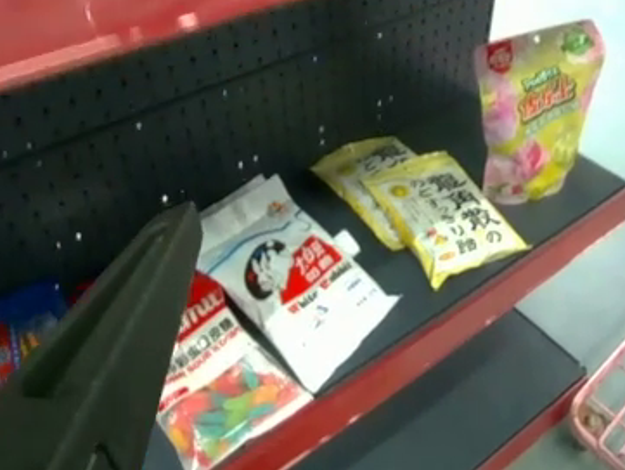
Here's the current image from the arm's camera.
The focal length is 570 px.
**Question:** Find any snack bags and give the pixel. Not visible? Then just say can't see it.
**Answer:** (286, 274)

